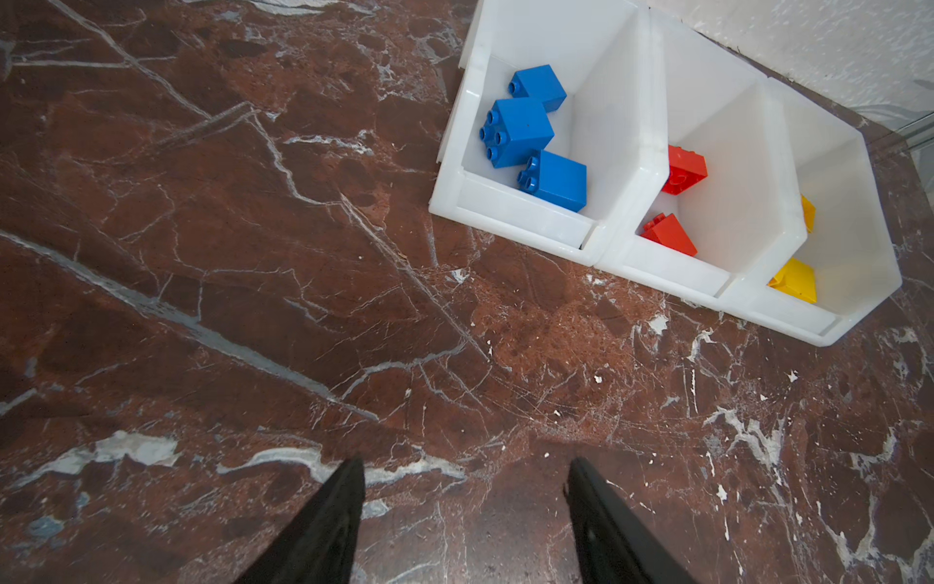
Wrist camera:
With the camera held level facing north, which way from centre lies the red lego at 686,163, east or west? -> East
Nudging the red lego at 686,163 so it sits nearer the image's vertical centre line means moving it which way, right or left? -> Left
